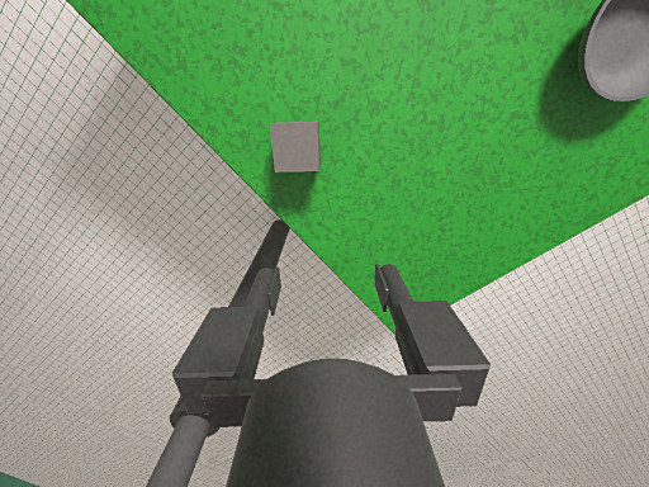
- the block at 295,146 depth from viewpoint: 0.23 m
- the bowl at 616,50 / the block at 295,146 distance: 0.29 m
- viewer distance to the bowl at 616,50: 0.23 m
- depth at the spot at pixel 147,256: 1.36 m
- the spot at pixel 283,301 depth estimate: 1.47 m
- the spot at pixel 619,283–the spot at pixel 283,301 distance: 1.81 m
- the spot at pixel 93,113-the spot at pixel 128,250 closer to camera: the spot at pixel 93,113
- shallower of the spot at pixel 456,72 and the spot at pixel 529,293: the spot at pixel 456,72
